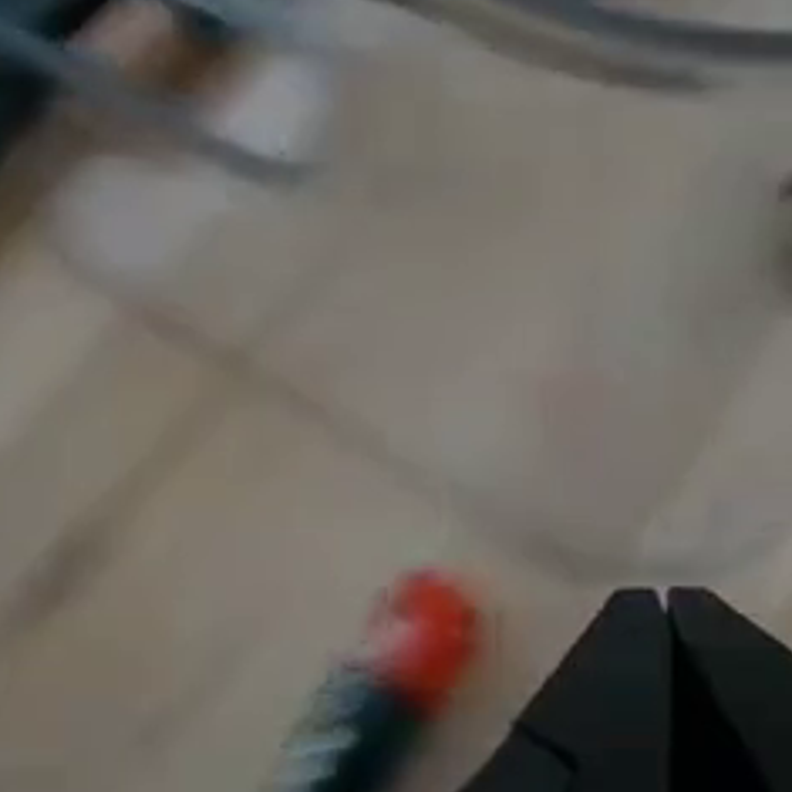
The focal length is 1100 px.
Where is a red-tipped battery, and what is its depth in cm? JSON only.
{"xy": [389, 689], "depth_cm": 14.2}
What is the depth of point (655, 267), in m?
0.180
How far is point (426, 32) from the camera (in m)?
0.207
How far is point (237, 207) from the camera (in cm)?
18.7
